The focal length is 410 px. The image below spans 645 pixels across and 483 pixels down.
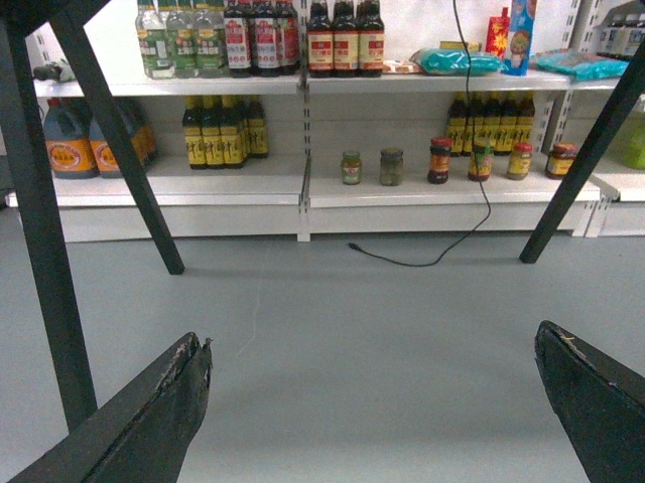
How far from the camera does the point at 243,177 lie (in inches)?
53.06

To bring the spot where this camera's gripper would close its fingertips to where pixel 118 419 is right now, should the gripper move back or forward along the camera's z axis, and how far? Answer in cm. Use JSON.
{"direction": "back", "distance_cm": 3.0}

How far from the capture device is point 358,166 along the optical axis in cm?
127.8

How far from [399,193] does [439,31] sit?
605mm

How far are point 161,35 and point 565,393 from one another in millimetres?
1302

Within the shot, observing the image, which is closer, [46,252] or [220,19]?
[46,252]

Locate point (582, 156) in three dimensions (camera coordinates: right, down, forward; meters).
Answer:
(0.591, -0.214, 0.939)

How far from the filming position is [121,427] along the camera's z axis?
0.224ft

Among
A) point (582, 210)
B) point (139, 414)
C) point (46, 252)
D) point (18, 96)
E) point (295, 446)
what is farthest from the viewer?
point (582, 210)

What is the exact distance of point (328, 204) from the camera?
1244mm

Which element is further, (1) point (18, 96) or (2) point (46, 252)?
(2) point (46, 252)

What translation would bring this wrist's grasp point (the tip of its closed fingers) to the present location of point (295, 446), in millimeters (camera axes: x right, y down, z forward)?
(-65, 327, 612)

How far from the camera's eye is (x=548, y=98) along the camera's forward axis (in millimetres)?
1483

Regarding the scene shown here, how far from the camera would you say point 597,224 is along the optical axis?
51.72 inches

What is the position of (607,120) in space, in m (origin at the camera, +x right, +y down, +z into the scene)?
(0.593, -0.272, 0.855)

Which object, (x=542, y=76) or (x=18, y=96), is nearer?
(x=18, y=96)

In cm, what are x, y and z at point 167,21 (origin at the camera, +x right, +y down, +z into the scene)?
(-43.9, -62.4, 111.5)

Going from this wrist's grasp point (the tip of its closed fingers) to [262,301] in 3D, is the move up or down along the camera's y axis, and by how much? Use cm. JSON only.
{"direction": "down", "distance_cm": 11.5}

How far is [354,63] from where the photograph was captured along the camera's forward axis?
3.674ft

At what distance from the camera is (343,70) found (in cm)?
113.4

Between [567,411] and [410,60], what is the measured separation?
1387 millimetres

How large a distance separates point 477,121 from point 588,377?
151.7cm

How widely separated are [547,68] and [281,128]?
88.9cm

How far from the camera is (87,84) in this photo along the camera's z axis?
75.0 centimetres

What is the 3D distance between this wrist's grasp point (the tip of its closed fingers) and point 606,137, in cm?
102.1

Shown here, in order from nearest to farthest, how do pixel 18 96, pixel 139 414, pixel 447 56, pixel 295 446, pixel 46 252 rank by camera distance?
pixel 139 414 < pixel 18 96 < pixel 46 252 < pixel 295 446 < pixel 447 56

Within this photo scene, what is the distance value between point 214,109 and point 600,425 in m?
1.41
